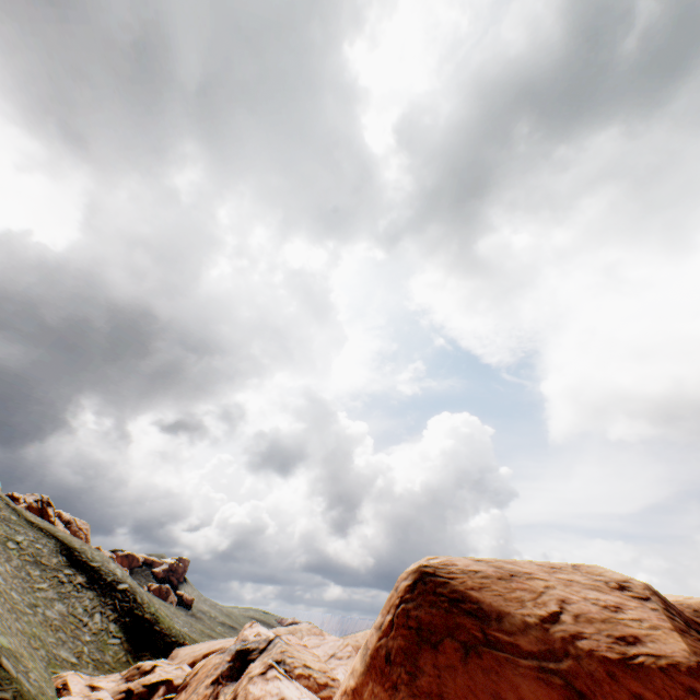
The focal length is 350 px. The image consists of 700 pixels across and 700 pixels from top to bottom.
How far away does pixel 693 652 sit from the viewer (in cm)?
913

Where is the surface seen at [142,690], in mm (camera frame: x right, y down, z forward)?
(-13000, 21370, 21953)

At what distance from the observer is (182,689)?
842 inches

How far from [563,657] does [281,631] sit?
112 feet

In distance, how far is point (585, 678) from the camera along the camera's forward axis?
27.7ft

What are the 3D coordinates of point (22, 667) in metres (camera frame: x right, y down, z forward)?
(-20.28, 19.67, 21.67)

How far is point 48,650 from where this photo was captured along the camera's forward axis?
1113 inches

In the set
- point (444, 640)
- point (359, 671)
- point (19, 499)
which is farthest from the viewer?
point (19, 499)

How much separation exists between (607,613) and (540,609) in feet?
6.62

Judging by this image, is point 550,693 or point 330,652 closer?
point 550,693

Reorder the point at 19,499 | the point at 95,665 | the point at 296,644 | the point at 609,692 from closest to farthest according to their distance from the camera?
the point at 609,692 → the point at 296,644 → the point at 95,665 → the point at 19,499

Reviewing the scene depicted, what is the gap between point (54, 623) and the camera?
32031 mm

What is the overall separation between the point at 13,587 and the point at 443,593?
9505 centimetres

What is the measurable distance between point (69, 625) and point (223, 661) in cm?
2533

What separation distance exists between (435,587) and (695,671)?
244 inches

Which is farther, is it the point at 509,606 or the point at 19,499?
the point at 19,499

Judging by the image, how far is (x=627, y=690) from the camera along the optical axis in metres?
8.15

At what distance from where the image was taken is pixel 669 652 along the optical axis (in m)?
8.99

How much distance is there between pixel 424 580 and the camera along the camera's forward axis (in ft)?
37.2

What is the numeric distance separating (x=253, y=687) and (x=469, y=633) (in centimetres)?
781

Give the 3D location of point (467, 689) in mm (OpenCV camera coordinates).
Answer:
(2955, 8536, 8797)

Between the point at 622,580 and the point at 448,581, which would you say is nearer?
the point at 448,581

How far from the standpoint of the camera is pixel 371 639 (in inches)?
454
